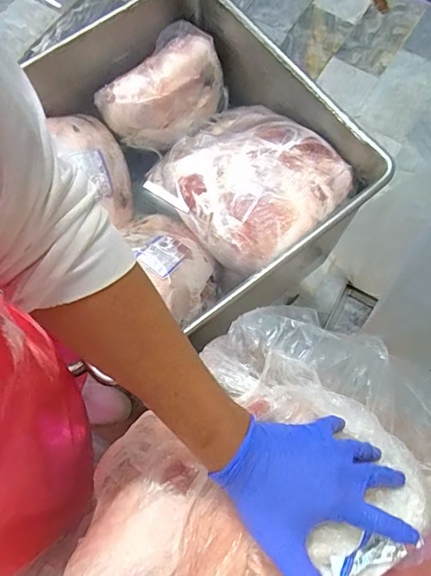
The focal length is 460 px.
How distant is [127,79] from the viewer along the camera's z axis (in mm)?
1013

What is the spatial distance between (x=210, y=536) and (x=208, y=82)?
3.102ft

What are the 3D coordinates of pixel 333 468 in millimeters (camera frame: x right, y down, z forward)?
(102, 157, 399)

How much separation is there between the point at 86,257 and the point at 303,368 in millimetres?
344

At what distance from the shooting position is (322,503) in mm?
384

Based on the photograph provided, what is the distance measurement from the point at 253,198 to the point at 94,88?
1.575ft

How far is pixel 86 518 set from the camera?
2.949ft

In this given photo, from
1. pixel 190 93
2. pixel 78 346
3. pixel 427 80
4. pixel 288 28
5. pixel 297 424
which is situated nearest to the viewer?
pixel 78 346

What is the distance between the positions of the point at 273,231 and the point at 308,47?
4.080 feet

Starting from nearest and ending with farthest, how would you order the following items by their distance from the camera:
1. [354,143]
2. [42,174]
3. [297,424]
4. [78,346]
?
1. [42,174]
2. [78,346]
3. [297,424]
4. [354,143]

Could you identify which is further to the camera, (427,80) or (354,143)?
(427,80)

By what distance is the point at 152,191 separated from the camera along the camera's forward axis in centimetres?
104.9

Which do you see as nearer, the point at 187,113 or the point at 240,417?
the point at 240,417

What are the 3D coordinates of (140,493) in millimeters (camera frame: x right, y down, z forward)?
(-69, 189, 423)

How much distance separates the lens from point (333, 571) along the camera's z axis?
1.278ft

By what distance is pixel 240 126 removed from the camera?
3.285 feet

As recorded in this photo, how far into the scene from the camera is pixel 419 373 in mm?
603

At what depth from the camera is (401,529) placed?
0.401 meters

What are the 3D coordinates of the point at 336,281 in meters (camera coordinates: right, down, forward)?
(0.388, -0.021, 1.477)

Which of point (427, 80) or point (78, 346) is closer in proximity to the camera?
point (78, 346)

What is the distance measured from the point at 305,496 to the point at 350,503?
0.142ft

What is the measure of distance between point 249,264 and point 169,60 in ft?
1.597

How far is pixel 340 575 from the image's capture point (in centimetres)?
38.7
